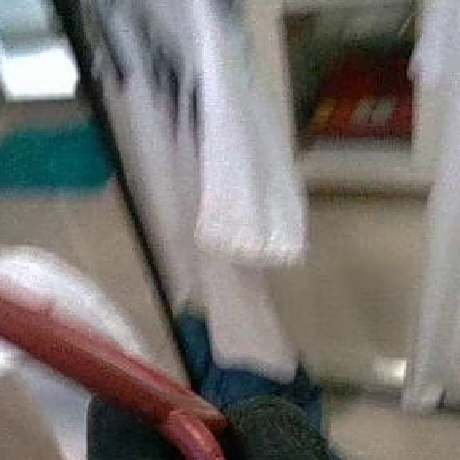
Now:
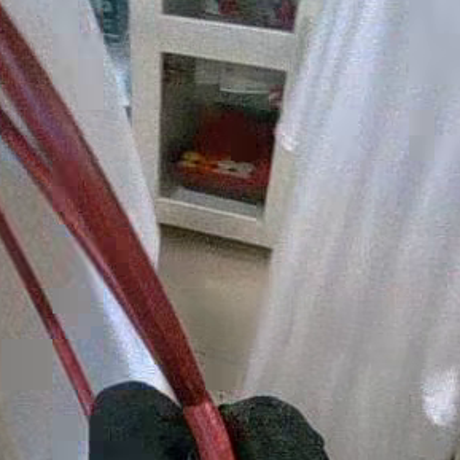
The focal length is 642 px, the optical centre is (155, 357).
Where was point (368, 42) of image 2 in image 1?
out of view
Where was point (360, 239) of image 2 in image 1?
out of view
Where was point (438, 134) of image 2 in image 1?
out of view
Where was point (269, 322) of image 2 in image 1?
[437, 274]
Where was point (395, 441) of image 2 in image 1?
out of view
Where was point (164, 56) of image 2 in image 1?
[281, 17]
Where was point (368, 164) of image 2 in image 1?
out of view
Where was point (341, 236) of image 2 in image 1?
out of view
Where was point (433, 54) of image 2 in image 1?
out of view
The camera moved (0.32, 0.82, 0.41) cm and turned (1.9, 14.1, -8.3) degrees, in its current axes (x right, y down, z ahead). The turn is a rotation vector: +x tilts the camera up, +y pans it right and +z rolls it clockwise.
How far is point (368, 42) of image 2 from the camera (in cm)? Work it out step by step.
Same point in image 1: out of view, so can't triangulate
Depth ≈ 58.1 cm
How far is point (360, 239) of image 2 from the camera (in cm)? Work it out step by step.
Same point in image 1: out of view, so can't triangulate
Depth ≈ 67.2 cm
